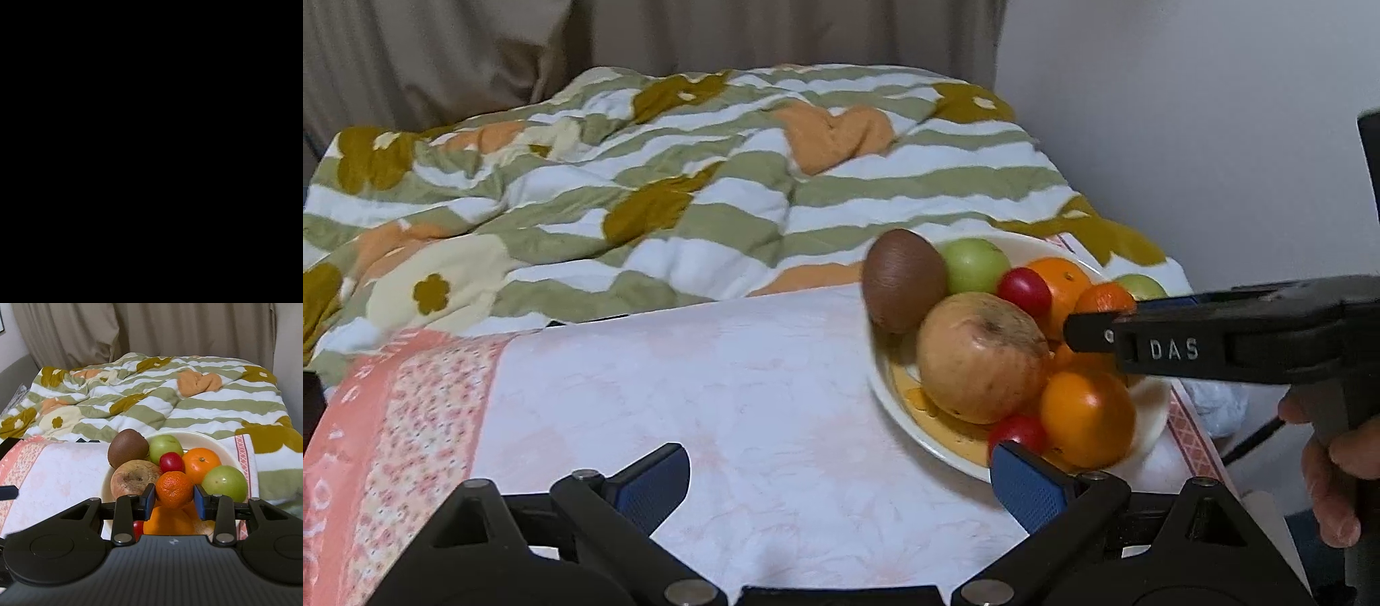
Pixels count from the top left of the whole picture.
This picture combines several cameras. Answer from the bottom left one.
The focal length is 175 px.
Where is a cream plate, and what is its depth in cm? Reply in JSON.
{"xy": [194, 436], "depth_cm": 27.9}
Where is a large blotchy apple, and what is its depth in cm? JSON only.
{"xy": [136, 480], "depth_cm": 19.5}
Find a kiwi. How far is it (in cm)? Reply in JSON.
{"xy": [128, 447], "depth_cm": 23.7}
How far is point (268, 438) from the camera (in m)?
0.41
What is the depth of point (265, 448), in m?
0.40
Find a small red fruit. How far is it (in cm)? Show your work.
Pixel: (171, 463)
Edge pixels: (159, 463), (183, 461)
Apparent size = sqrt((183 - 159)**2 + (463 - 461)**2) = 24 px
True size ~ 3.1 cm
Distance from the camera = focal length * true size / apparent size = 175 * 3.1 / 24 = 22.6 cm
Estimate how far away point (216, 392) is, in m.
0.74
